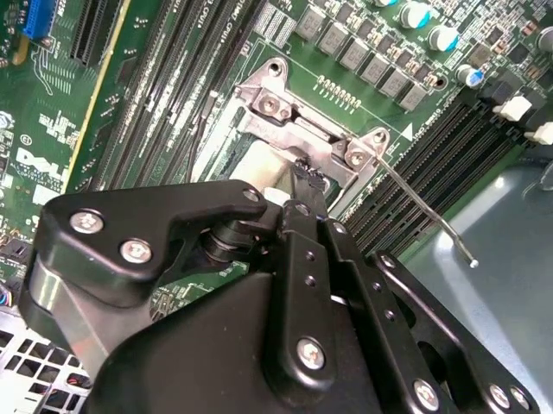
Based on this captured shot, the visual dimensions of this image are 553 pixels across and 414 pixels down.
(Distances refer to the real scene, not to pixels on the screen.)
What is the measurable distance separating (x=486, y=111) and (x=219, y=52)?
11.0cm

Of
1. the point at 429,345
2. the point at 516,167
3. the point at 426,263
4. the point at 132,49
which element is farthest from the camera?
the point at 426,263

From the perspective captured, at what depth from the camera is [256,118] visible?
14.5 cm

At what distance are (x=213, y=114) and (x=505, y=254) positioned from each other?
144 millimetres

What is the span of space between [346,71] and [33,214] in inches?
6.86

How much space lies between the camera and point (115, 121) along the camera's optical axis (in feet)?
0.481

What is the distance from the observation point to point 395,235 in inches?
7.20

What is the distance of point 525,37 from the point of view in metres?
0.134

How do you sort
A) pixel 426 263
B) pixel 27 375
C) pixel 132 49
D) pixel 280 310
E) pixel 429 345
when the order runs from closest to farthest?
pixel 280 310, pixel 429 345, pixel 132 49, pixel 426 263, pixel 27 375

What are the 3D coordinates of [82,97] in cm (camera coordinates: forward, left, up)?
(14.7, 8.4, 4.7)

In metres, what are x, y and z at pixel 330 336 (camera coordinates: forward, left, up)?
(0.070, -0.011, -0.027)

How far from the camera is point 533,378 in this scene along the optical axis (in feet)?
0.391

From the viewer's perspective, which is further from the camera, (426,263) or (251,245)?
(426,263)

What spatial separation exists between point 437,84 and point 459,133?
0.079 ft

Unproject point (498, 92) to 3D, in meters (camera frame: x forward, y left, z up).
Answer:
(0.127, -0.084, 0.042)

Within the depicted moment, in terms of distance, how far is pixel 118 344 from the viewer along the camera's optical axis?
2.40 inches

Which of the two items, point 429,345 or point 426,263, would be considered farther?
point 426,263

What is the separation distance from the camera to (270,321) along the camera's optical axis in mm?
72

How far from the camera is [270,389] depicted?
6.1 centimetres

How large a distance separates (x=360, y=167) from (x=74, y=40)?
0.127m

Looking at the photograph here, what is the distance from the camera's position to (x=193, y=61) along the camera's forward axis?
0.138 metres

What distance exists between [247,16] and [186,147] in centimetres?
6.1

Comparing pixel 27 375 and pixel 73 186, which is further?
pixel 27 375
